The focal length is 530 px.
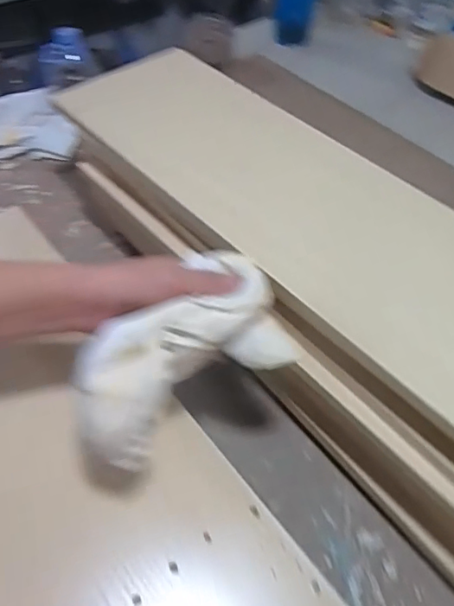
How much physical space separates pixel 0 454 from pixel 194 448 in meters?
0.175

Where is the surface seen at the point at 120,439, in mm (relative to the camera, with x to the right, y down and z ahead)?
(-74, 89, 370)

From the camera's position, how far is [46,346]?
50.6cm

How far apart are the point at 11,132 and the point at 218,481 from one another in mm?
589

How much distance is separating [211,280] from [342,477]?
0.249 metres

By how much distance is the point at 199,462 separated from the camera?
1.609 feet

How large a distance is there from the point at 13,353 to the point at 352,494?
34.3 centimetres

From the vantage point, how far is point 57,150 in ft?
2.514

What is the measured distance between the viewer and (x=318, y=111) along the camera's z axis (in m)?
0.936

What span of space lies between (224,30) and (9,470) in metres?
0.868

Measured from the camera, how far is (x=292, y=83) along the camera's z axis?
0.972m

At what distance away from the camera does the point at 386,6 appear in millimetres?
1123

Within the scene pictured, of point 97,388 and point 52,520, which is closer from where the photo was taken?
point 97,388

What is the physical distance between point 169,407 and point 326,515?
0.168 m

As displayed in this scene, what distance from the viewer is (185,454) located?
48.9 centimetres

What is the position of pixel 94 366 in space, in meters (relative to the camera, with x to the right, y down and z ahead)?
(-0.094, 0.040, 0.369)

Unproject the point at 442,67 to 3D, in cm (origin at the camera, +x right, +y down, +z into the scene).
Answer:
(39.7, -44.5, 96.1)

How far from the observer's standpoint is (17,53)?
1.637m

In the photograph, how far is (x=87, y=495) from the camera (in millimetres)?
501
